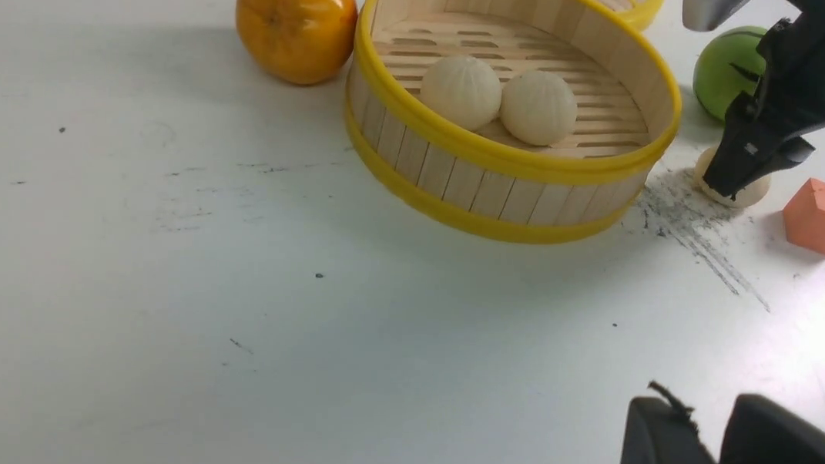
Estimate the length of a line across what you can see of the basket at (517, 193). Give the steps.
True size ≈ 21.6 cm
Edges: (345, 115), (679, 115)
Apparent size = 679 - 345 = 334 px
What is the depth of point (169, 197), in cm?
39.7
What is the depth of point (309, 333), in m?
0.362
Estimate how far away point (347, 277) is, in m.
0.393
